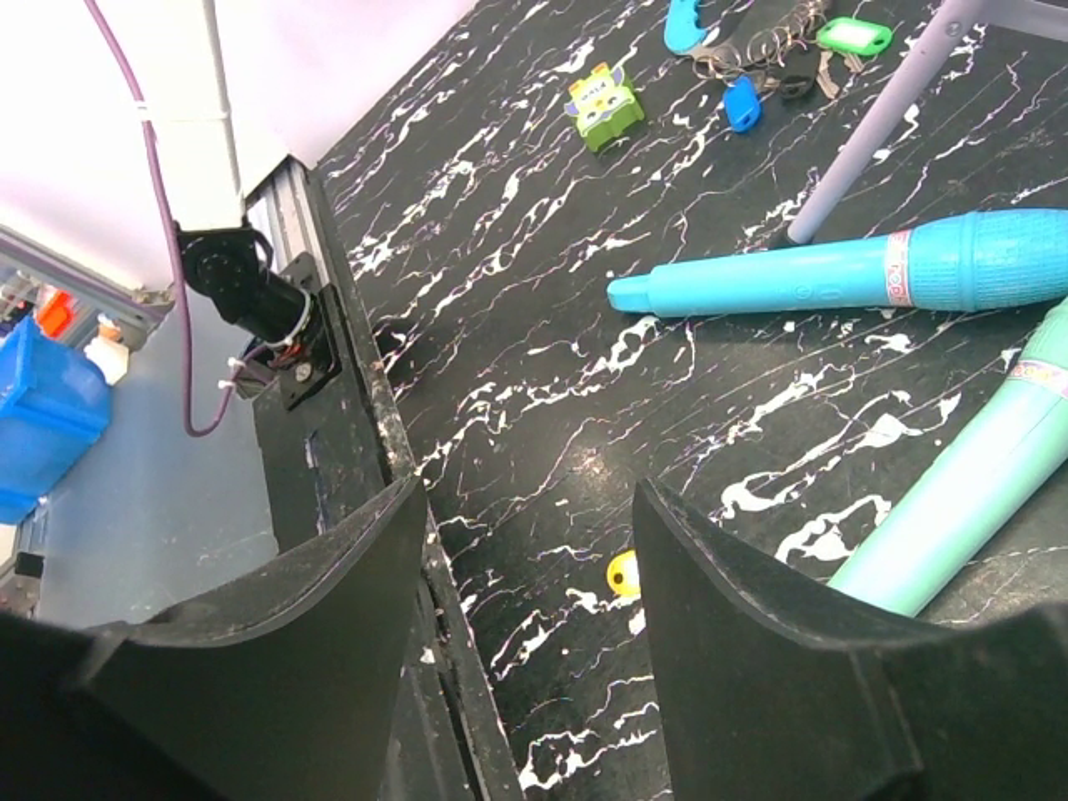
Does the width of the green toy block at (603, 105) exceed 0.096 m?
Nope.

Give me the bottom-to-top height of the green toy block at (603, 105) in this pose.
Roughly 0.019 m.

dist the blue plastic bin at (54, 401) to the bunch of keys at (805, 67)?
Roughly 0.869 m.

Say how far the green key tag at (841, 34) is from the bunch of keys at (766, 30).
Roughly 0.060 m.

